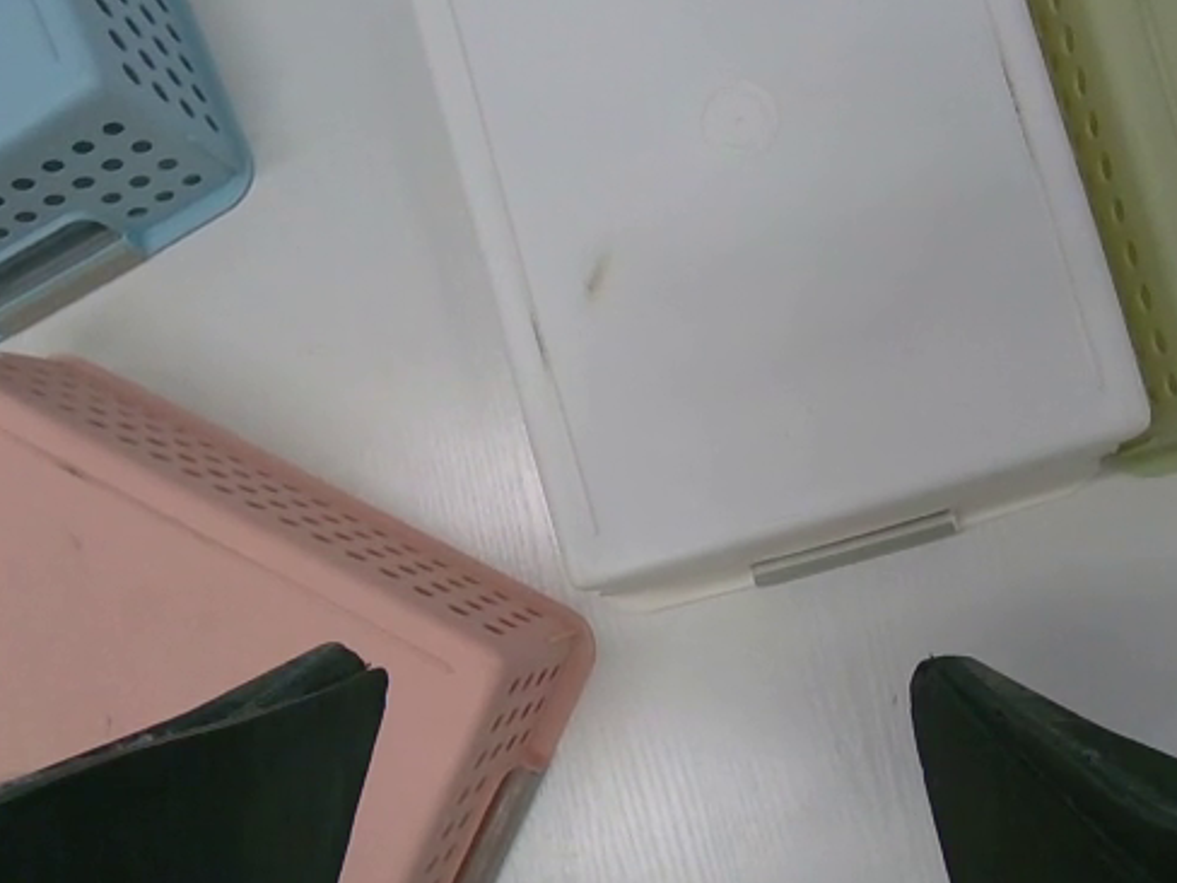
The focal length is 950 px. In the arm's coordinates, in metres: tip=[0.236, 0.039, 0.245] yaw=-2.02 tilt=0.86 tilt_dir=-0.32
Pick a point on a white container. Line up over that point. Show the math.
White container: pixel (816, 326)
Where the gripper would land: (739, 581)
Gap right in the image ≈ 0.029 m
Gap up in the image ≈ 0.086 m
Image right, in the arm's axes = (cos(yaw), sin(yaw)) = (cos(-2.02), sin(-2.02)) = (-0.434, -0.901)
Image up, in the arm's axes = (-sin(yaw), cos(yaw)) = (0.901, -0.434)
Move = gap right × image right + gap up × image up = 0.029 × (-0.434, -0.901) + 0.086 × (0.901, -0.434) = (0.065, -0.063) m
Target = tip + move = (0.236, 0.039) + (0.065, -0.063) = (0.301, -0.024) m
Length of the move = √(0.065² + (-0.063)²) = 0.091 m
Lined up already (within 0.02 m)? 0.091 ≥ 0.02, so no
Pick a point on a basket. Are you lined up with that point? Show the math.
Basket: pixel (109, 560)
Where the gripper would land: (739, 581)
Gap right in the image ≈ -0.221 m
Gap up in the image ≈ 0.010 m
Image right, in the arm's axes = (cos(yaw), sin(yaw)) = (cos(-2.02), sin(-2.02)) = (-0.434, -0.901)
Image up, in the arm's axes = (-sin(yaw), cos(yaw)) = (0.901, -0.434)
Move = gap right × image right + gap up × image up = -0.221 × (-0.434, -0.901) + 0.010 × (0.901, -0.434) = (0.105, 0.195) m
Target = tip + move = (0.236, 0.039) + (0.105, 0.195) = (0.341, 0.234) m
Length of the move = √(0.105² + 0.195²) = 0.221 m
Lined up (within 0.02 m)? 0.221 ≥ 0.02, so no
